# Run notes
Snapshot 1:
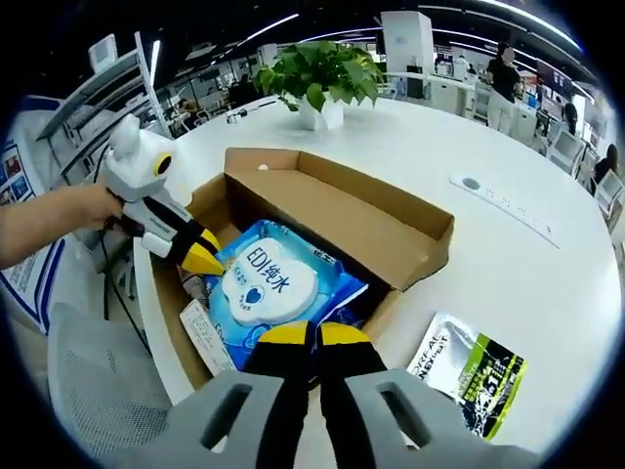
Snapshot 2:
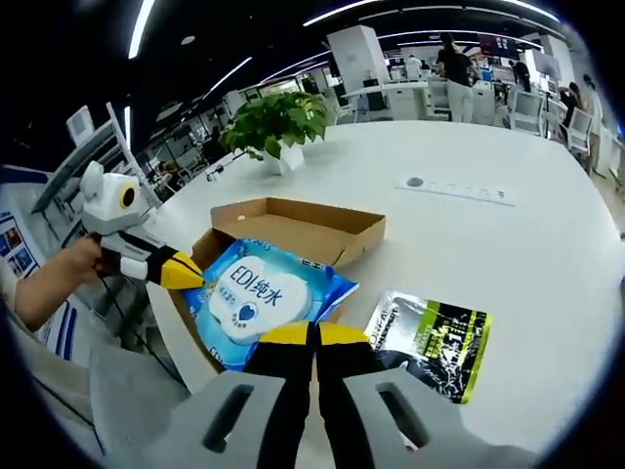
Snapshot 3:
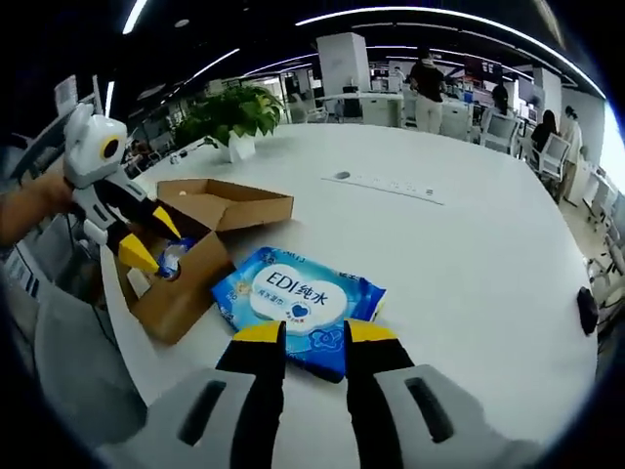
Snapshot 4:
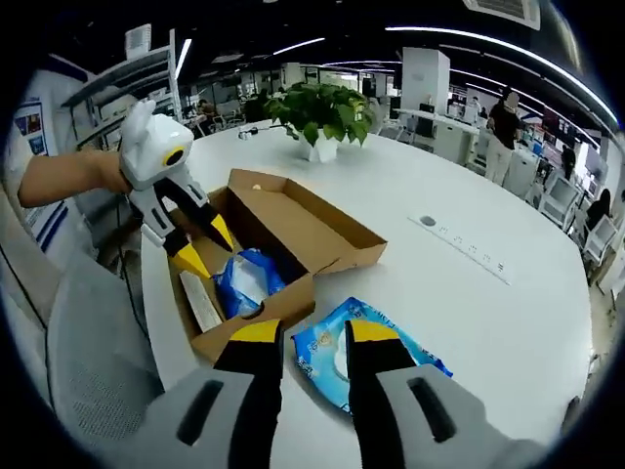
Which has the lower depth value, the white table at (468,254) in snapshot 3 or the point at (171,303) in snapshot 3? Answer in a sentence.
Between the white table at (468,254) in snapshot 3 and the point at (171,303) in snapshot 3, the lens is nearest to the point at (171,303) in snapshot 3.
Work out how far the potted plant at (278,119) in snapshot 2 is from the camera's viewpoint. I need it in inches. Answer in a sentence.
The potted plant at (278,119) in snapshot 2 sits 22.2 inches from the camera.
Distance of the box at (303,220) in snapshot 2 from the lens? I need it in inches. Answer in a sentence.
The distance from the camera to the box at (303,220) in snapshot 2 is 16.7 inches.
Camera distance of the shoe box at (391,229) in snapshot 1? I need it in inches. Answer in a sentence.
The image puts the shoe box at (391,229) in snapshot 1 at a depth of 8.9 inches.
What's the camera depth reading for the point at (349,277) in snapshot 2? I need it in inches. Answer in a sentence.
The range from the camera to the point at (349,277) in snapshot 2 is 12.0 inches.
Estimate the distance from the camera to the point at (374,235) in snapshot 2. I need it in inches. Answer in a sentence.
The point at (374,235) in snapshot 2 lies at roughly 11.0 inches from the camera.
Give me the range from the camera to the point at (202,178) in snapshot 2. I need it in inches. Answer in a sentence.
The camera sees the point at (202,178) in snapshot 2 at a depth of 51.5 inches.
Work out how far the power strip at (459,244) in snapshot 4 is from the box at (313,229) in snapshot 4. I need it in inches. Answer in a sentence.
The real-world distance between the power strip at (459,244) in snapshot 4 and the box at (313,229) in snapshot 4 is approximately 12.6 inches.
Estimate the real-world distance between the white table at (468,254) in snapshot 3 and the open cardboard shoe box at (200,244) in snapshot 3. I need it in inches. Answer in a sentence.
The direct distance between the white table at (468,254) in snapshot 3 and the open cardboard shoe box at (200,244) in snapshot 3 works out to 15.1 inches.
